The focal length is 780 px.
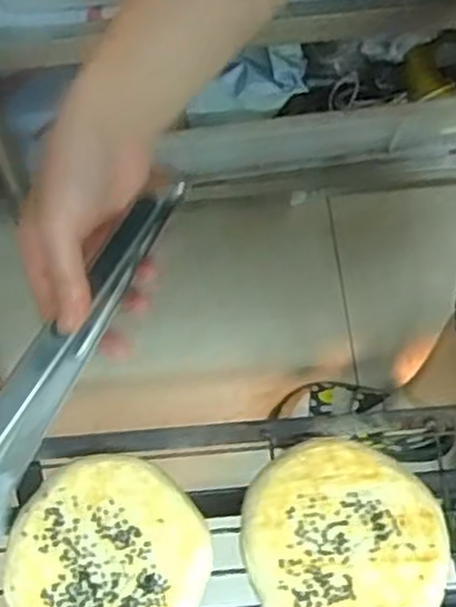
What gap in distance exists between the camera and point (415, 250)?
4.029ft

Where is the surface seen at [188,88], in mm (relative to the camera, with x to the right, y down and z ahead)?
(-22, -110, 425)

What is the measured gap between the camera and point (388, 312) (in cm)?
120.8

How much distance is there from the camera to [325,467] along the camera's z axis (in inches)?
17.25

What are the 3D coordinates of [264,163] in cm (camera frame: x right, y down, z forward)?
(4.6, -18.1, 107.4)

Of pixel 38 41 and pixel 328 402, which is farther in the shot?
pixel 328 402

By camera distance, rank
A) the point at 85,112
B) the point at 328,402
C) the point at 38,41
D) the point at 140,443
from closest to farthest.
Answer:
1. the point at 85,112
2. the point at 140,443
3. the point at 38,41
4. the point at 328,402

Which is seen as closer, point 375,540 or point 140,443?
point 375,540

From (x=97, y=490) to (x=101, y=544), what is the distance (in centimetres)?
3.0

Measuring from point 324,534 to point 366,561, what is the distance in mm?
27

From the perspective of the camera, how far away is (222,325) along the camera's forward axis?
1.183 metres

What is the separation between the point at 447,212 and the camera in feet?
4.055

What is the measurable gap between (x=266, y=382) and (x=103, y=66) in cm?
80.4

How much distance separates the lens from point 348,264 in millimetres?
1227

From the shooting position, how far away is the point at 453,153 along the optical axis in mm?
1116

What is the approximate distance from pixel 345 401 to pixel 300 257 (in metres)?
0.252

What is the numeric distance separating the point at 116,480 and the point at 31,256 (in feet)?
0.465

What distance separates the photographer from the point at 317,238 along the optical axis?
1.228m

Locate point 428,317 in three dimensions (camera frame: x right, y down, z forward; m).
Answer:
(0.299, 0.025, 1.200)

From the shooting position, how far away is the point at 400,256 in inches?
48.28

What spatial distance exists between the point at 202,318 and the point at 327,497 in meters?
0.758

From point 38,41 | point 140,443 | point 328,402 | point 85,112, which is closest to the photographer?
point 85,112

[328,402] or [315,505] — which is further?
[328,402]
